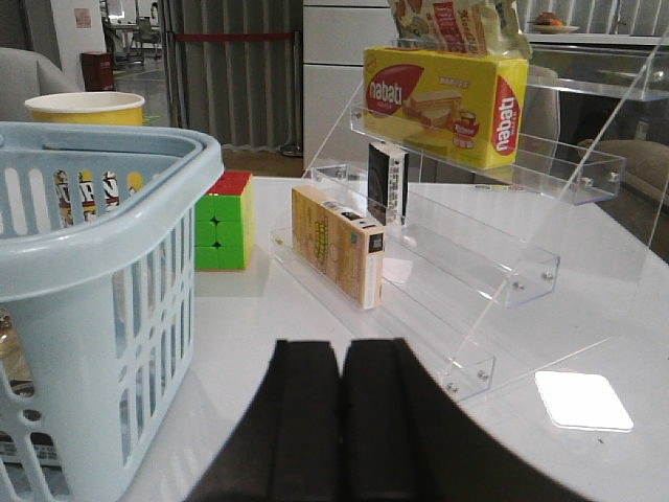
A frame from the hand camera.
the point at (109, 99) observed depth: 60.7cm
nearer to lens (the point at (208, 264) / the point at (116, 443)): the point at (116, 443)
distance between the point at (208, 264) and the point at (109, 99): 22.8cm
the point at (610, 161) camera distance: 38.0cm
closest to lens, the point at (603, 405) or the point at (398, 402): the point at (398, 402)
